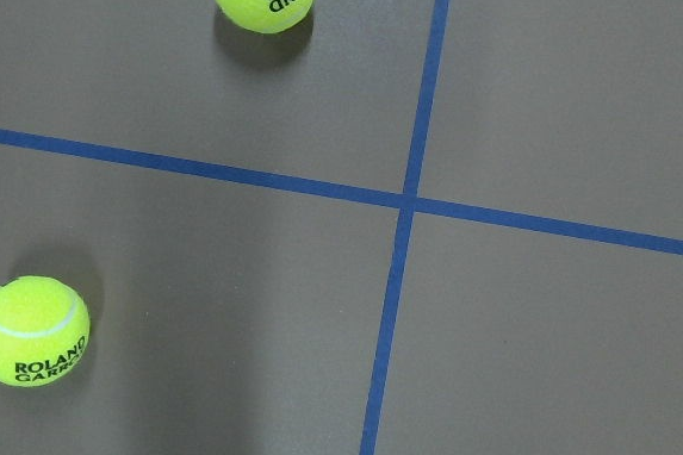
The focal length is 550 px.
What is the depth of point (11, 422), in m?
0.384
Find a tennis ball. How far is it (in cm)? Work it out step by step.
Pixel: (30, 325)
Edges: (29, 276), (29, 386)
Size in the image = 386 - 276 = 110 px
Real size ≈ 6.6 cm
Depth = focal length × real size / size in the image = 550 × 6.6 / 110 = 33.0 cm
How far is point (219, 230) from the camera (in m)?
0.383
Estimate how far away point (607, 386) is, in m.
0.383
